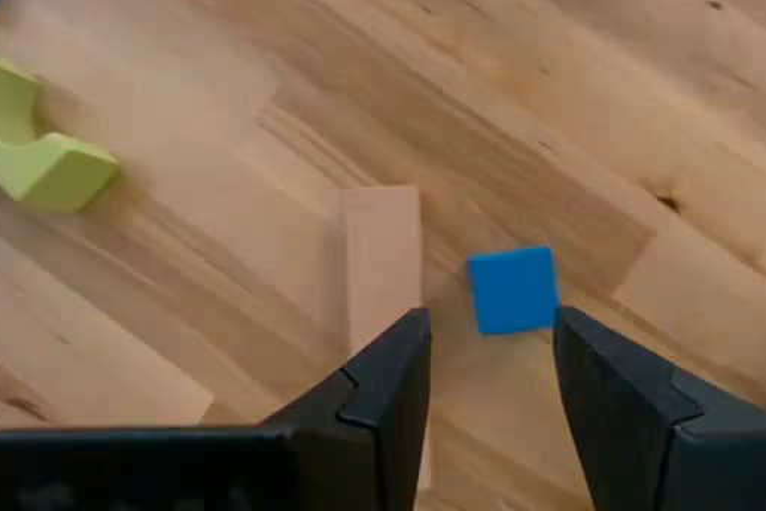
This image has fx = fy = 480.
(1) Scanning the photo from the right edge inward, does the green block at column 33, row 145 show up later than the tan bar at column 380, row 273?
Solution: yes
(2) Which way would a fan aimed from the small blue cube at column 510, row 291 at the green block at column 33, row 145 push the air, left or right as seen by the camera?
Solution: left
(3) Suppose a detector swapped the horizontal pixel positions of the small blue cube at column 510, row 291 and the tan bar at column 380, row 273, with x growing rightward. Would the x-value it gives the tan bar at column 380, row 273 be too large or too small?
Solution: too large
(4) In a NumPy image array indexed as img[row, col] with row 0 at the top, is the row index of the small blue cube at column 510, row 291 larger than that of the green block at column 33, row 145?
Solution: yes
